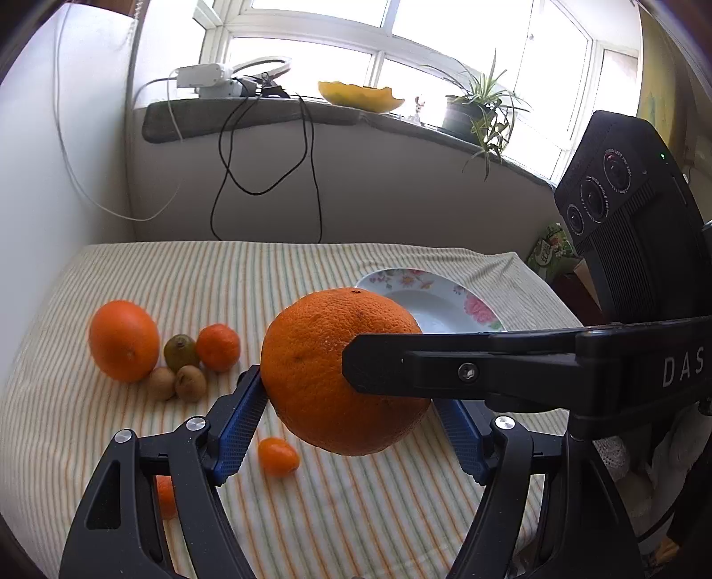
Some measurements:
Operator: The spot at pixel x=416, y=210 vs the spot at pixel x=139, y=321: how much deeper into the scene is the first (m)? Just the number.
Robot: 0.451
Operator: How far off is the spot at pixel x=367, y=434 from the spot at pixel x=475, y=434 (m)? Just the number.
Robot: 0.035
Operator: How far is the spot at pixel x=367, y=434 from where the picture was taken (m)? Just the number.
Robot: 0.083
Operator: How far from the camera would you say the spot at pixel x=209, y=437 is (m)? Just the number.
Robot: 0.064
Operator: How far does the spot at pixel x=236, y=220 lie from the point of view of this shot (m)? Just the number.
Robot: 0.504
